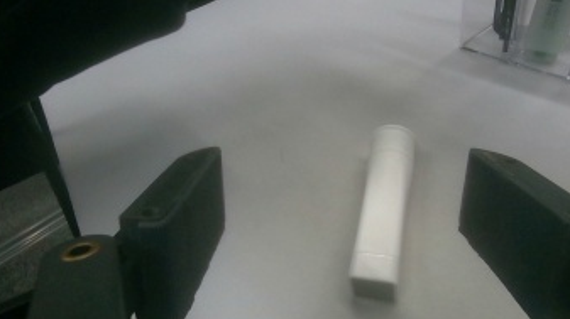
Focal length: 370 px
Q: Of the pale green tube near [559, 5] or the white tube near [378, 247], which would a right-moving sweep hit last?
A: the pale green tube
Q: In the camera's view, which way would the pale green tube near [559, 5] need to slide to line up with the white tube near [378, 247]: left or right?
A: left
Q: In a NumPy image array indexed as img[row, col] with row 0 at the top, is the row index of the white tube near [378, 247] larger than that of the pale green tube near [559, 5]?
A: yes
